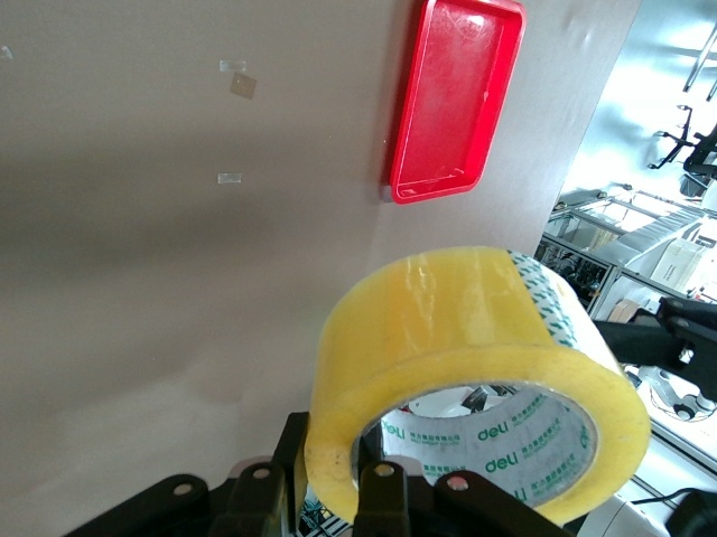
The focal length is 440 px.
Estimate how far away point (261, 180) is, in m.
0.583
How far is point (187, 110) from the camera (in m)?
0.476
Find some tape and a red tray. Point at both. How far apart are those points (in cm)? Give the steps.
Tape: at (444, 319), depth ≈ 12.0 cm
Red tray: at (468, 38), depth ≈ 71.5 cm
Gap across the image ≈ 43.1 cm
Depth gap = 71.5 - 12.0 = 59.5 cm
Straight-line distance = sqrt(gap across the image^2 + depth gap^2) = sqrt(43.1^2 + 59.5^2) = 73.5 cm
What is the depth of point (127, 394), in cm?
60.0
